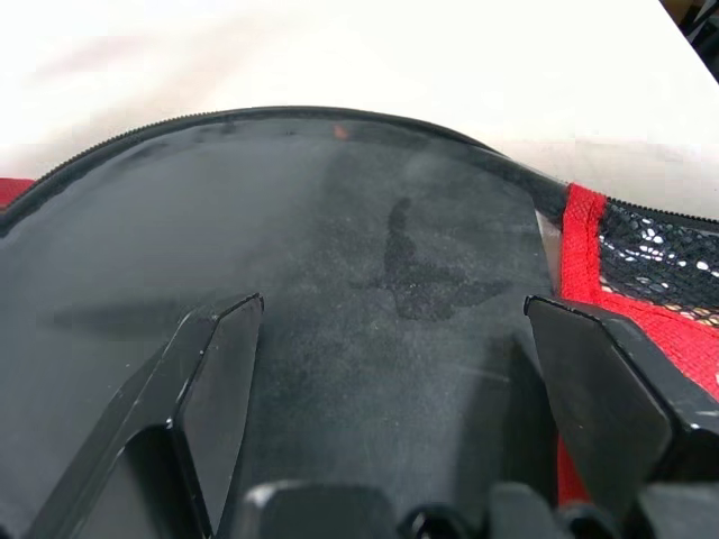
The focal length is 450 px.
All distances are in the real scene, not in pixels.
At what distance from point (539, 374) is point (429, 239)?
0.049m

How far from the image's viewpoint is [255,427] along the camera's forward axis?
95 mm

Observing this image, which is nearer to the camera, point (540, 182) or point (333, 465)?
point (333, 465)

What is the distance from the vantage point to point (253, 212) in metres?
0.138

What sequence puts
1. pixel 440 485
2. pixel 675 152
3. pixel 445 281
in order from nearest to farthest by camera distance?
pixel 440 485
pixel 445 281
pixel 675 152

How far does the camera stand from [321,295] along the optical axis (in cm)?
11.8

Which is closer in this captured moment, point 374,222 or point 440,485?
point 440,485

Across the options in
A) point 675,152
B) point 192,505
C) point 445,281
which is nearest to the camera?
point 192,505

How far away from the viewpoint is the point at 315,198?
0.142 meters

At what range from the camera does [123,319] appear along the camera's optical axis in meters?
0.112

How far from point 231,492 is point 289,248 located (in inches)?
2.57

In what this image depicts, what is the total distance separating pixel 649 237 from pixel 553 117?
118mm

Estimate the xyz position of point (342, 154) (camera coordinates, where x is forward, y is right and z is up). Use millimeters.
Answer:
(155, -6, 42)

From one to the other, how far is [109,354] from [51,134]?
0.148 meters

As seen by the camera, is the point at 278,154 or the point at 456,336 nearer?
the point at 456,336

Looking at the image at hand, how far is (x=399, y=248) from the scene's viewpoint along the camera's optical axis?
130 mm

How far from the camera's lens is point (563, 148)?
205 mm

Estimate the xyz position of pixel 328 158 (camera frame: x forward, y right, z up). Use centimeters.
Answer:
(15.3, -1.0, 4.0)

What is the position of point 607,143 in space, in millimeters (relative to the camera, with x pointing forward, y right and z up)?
(211, 120, 63)

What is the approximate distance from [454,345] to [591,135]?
16.4 cm

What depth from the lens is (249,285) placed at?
0.120 metres

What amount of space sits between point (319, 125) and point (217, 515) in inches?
5.25

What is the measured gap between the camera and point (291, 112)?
0.555ft
